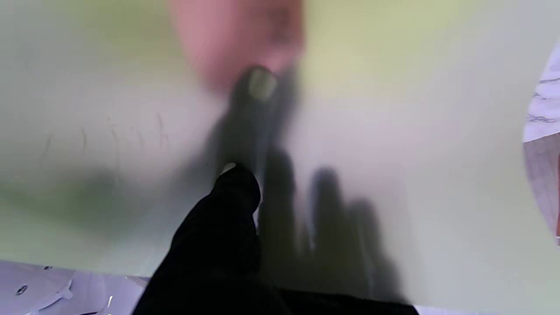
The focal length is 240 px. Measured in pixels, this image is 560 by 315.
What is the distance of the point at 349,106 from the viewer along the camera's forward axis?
0.147 m

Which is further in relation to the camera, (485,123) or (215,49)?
(485,123)

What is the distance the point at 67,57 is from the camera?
125 millimetres

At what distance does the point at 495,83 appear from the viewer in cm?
14.4

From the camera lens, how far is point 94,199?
14.7cm

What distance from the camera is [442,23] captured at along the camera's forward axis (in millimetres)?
132

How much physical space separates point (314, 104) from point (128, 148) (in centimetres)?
11.5

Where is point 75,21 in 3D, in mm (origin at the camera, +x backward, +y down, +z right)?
(-120, -74, -102)

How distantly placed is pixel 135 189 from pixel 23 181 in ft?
0.192

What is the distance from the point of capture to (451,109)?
0.148m

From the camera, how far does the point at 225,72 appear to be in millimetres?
132

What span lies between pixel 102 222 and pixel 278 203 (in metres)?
0.112

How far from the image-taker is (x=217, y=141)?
149 millimetres

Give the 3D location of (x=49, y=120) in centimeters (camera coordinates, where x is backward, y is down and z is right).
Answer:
(-13.3, -2.7, -12.8)

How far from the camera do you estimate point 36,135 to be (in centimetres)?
13.4

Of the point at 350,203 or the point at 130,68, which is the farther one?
the point at 350,203

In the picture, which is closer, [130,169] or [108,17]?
[108,17]

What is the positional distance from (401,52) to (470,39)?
0.039 metres

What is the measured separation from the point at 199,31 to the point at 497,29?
16.6 cm

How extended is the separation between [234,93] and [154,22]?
0.051 meters

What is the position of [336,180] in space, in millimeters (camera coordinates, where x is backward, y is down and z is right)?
(-155, 8, 40)
